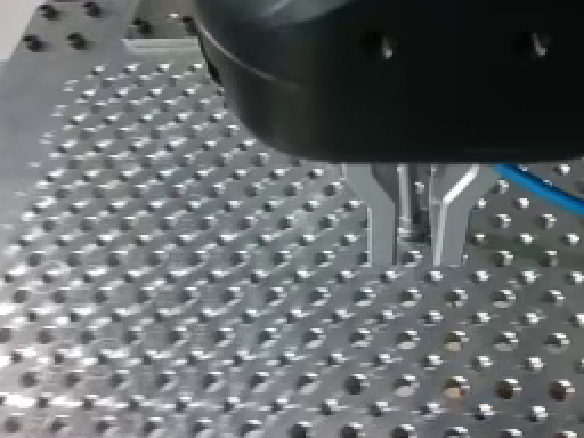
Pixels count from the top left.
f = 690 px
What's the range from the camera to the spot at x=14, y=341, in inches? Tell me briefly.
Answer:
The camera sees the spot at x=14, y=341 at a depth of 12.8 in.
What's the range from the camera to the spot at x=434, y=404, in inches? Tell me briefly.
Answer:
The camera sees the spot at x=434, y=404 at a depth of 10.6 in.
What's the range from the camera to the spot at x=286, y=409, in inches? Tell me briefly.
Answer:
The camera sees the spot at x=286, y=409 at a depth of 11.1 in.
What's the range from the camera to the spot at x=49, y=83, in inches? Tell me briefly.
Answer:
The camera sees the spot at x=49, y=83 at a depth of 16.8 in.
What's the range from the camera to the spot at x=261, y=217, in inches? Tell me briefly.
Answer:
The camera sees the spot at x=261, y=217 at a depth of 13.3 in.
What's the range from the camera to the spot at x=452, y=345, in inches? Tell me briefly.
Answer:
The camera sees the spot at x=452, y=345 at a depth of 11.3 in.
